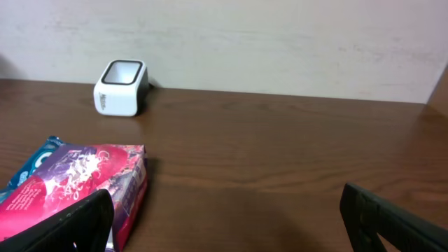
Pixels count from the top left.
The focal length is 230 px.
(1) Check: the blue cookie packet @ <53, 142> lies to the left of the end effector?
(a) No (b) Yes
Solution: b
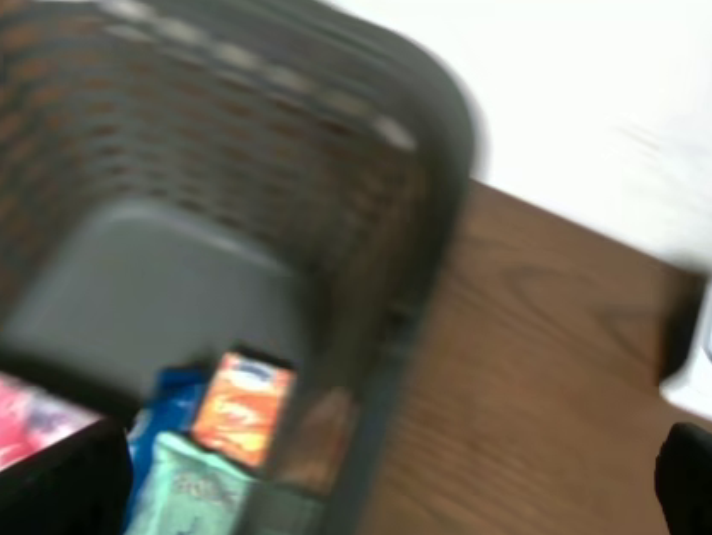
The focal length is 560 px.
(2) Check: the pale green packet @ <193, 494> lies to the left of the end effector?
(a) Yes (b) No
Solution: a
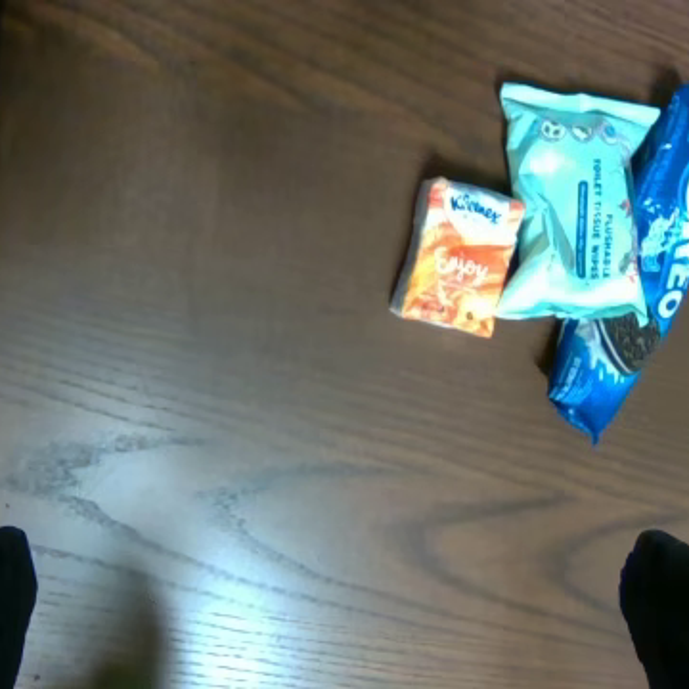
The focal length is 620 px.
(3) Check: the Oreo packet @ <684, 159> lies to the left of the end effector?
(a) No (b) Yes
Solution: a
